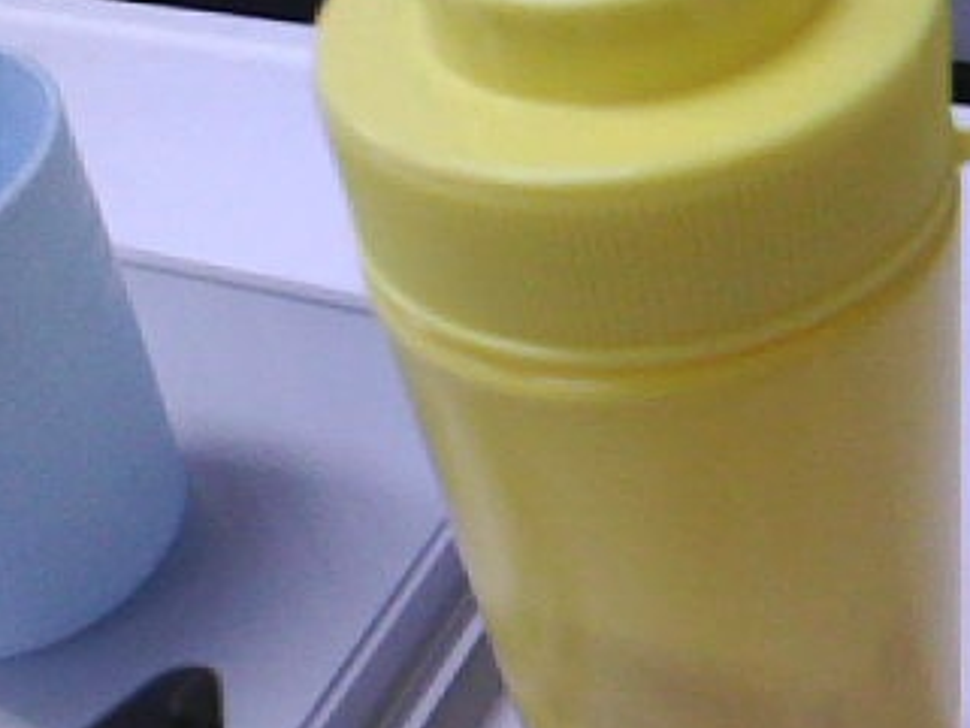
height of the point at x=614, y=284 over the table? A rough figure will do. about 0.15 metres
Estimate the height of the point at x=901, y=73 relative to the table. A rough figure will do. about 0.16 metres
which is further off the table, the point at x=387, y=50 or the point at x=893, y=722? the point at x=387, y=50
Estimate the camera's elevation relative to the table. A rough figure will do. about 0.23 metres
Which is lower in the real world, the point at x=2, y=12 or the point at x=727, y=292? the point at x=2, y=12
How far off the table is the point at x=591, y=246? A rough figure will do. about 0.16 metres
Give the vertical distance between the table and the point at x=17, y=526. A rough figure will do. about 0.07 metres
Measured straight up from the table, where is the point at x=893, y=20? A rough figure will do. about 0.16 metres
